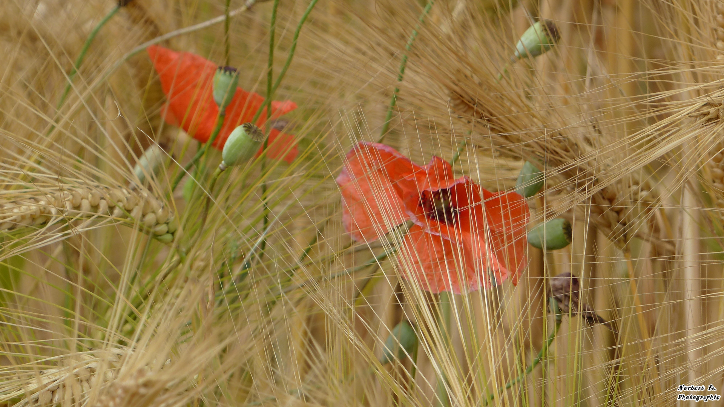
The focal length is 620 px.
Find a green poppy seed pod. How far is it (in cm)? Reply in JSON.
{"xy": [242, 145], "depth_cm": 18.0}
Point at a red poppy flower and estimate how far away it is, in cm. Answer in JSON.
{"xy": [438, 216], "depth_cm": 19.3}
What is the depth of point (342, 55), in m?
0.210
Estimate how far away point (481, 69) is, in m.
0.197
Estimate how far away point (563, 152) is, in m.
0.196
